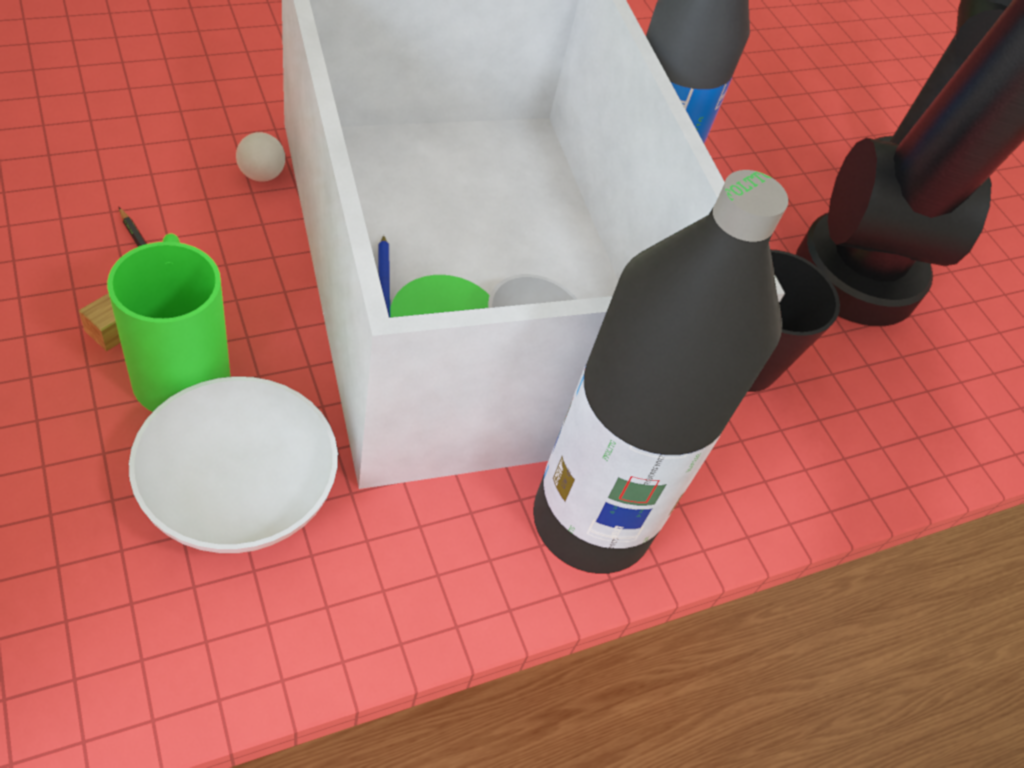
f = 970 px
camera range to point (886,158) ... 76.2 cm
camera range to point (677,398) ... 49.6 cm
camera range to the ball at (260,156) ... 79.4 cm
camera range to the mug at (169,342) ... 61.0 cm
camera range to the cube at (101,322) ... 68.2 cm
